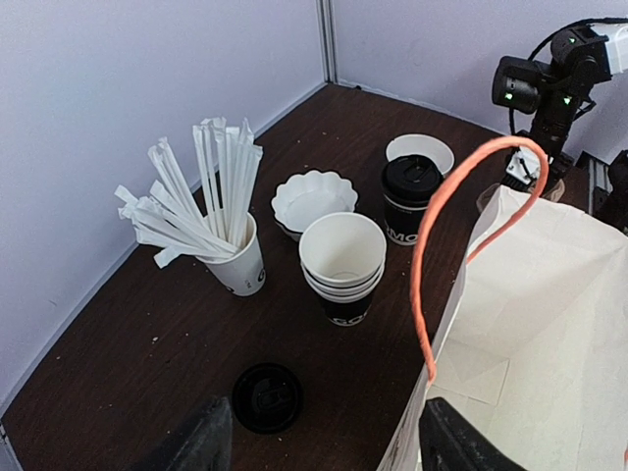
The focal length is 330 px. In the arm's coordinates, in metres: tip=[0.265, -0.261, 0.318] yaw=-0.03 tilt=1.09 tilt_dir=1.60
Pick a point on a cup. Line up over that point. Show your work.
Cup: pixel (240, 272)
Where the gripper would land: (352, 453)
Offset right in the picture ~ -0.133 m
Offset up in the picture ~ 0.211 m
Picture right, in the arm's axes = (cos(yaw), sin(yaw)) = (cos(-0.03), sin(-0.03)) = (1.000, -0.030)
Picture up, in the arm's axes = (-sin(yaw), cos(yaw)) = (0.030, 1.000)
Move = offset right * picture right + offset up * picture up = -0.133 * (1.000, -0.030) + 0.211 * (0.030, 1.000) = (-0.127, 0.215) m
Goal = tip + move = (0.265, -0.261) + (-0.127, 0.215) = (0.138, -0.046) m
Length of the move = sqrt((-0.127)**2 + 0.215**2) = 0.250 m
Lined up before the move (within 0.02 m)? 0.250 >= 0.02, so no
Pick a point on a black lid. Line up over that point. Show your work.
Black lid: pixel (267, 399)
Where the gripper would land: (352, 453)
Offset right in the picture ~ -0.102 m
Offset up in the picture ~ 0.064 m
Picture right, in the arm's axes = (cos(yaw), sin(yaw)) = (cos(-0.03), sin(-0.03)) = (1.000, -0.030)
Picture up, in the arm's axes = (-sin(yaw), cos(yaw)) = (0.030, 1.000)
Move = offset right * picture right + offset up * picture up = -0.102 * (1.000, -0.030) + 0.064 * (0.030, 1.000) = (-0.100, 0.067) m
Goal = tip + move = (0.265, -0.261) + (-0.100, 0.067) = (0.165, -0.194) m
Length of the move = sqrt((-0.100)**2 + 0.067**2) = 0.120 m
Lined up before the move (within 0.02 m)? 0.120 >= 0.02, so no
